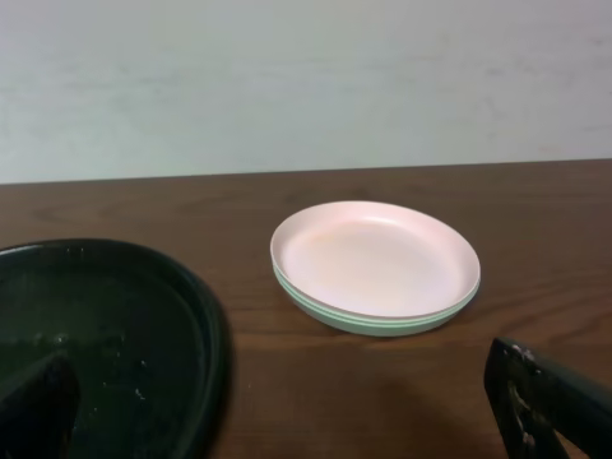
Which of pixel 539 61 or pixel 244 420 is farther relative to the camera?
pixel 539 61

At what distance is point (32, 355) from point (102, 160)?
35.7 centimetres

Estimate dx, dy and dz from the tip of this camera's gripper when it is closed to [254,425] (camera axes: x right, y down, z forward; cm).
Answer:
(-2.5, 9.1, 16.9)

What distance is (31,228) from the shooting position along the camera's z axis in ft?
1.574

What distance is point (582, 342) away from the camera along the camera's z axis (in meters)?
0.325

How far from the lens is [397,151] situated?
23.90 inches

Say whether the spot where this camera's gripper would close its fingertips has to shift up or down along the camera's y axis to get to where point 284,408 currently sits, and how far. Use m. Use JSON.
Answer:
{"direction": "down", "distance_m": 0.084}

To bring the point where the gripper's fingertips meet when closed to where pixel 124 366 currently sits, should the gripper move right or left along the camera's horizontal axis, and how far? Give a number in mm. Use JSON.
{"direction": "left", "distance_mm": 127}

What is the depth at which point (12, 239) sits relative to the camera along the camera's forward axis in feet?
1.508

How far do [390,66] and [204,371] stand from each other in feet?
1.452

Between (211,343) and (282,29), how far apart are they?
0.397 meters

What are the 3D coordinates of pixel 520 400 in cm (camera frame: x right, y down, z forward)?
(4.3, 3.4, 8.6)

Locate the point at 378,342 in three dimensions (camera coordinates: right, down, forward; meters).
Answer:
(0.055, 0.087, 0.325)

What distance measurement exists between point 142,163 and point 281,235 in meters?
0.304

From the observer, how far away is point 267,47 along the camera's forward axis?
52.3 centimetres

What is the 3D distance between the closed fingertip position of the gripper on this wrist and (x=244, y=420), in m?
0.196

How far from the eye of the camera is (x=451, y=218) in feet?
1.604

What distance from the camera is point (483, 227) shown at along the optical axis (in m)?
0.471

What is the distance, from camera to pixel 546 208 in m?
0.506

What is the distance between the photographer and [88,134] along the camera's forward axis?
565 mm

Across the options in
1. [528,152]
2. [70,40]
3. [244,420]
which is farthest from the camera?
[528,152]

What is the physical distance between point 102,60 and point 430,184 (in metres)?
0.462

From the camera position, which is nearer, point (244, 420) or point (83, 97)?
point (244, 420)

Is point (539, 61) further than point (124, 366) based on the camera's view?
Yes

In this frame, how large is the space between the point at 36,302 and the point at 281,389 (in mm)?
246

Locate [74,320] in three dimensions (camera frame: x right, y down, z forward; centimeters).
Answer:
(-19.9, 7.9, 33.9)

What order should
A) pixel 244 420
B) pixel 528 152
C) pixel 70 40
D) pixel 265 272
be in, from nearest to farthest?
pixel 244 420 < pixel 265 272 < pixel 70 40 < pixel 528 152
